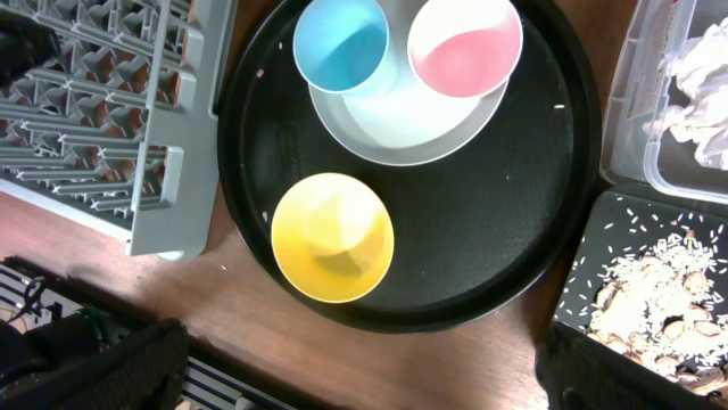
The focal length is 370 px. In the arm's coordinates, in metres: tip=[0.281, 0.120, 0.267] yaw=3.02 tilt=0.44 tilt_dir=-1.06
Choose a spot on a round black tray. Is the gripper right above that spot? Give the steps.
Round black tray: pixel (486, 205)
Going straight down, the gripper lands at: (438, 219)
Error right in the picture ≈ 0.044 m
Error up in the picture ≈ 0.014 m
Picture right, in the arm's axes = (cos(yaw), sin(yaw)) = (cos(3.02), sin(3.02)) = (-0.993, 0.121)
Picture up, in the arm's axes = (-sin(yaw), cos(yaw)) = (-0.121, -0.993)
Move = error right × picture right + error up × picture up = 0.044 × (-0.993, 0.121) + 0.014 × (-0.121, -0.993) = (-0.045, -0.009) m
Target = tip + move = (0.281, 0.120) + (-0.045, -0.009) = (0.236, 0.111) m
Length of the move = √((-0.045)² + (-0.009)²) = 0.046 m
Lined up (within 0.02 m)? 0.046 ≥ 0.02, so no
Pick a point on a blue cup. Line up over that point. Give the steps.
Blue cup: pixel (345, 55)
Going straight down, the gripper lands at: (438, 219)
Error right in the picture ≈ -0.086 m
Error up in the picture ≈ 0.154 m
Picture right, in the arm's axes = (cos(yaw), sin(yaw)) = (cos(3.02), sin(3.02)) = (-0.993, 0.121)
Picture up, in the arm's axes = (-sin(yaw), cos(yaw)) = (-0.121, -0.993)
Move = error right × picture right + error up × picture up = -0.086 × (-0.993, 0.121) + 0.154 × (-0.121, -0.993) = (0.067, -0.163) m
Target = tip + move = (0.281, 0.120) + (0.067, -0.163) = (0.348, -0.043) m
Length of the move = √(0.067² + (-0.163)²) = 0.176 m
Lined up to begin with (within 0.02 m)? 0.176 ≥ 0.02, so no
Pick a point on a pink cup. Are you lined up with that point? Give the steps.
Pink cup: pixel (466, 32)
Going straight down, the gripper lands at: (438, 219)
Error right in the picture ≈ 0.023 m
Error up in the picture ≈ 0.166 m
Picture right, in the arm's axes = (cos(yaw), sin(yaw)) = (cos(3.02), sin(3.02)) = (-0.993, 0.121)
Picture up, in the arm's axes = (-sin(yaw), cos(yaw)) = (-0.121, -0.993)
Move = error right × picture right + error up × picture up = 0.023 × (-0.993, 0.121) + 0.166 × (-0.121, -0.993) = (-0.043, -0.162) m
Target = tip + move = (0.281, 0.120) + (-0.043, -0.162) = (0.238, -0.042) m
Length of the move = √((-0.043)² + (-0.162)²) = 0.168 m
Lined up (within 0.02 m)? 0.168 ≥ 0.02, so no
